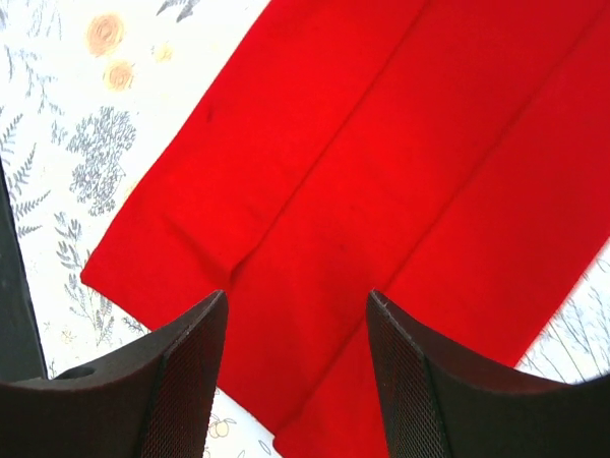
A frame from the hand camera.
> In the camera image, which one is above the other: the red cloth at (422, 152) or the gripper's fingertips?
the red cloth at (422, 152)
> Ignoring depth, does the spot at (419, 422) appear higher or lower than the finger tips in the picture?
lower
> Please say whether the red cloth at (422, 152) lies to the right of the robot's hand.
yes
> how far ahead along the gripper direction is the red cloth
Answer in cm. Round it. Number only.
12
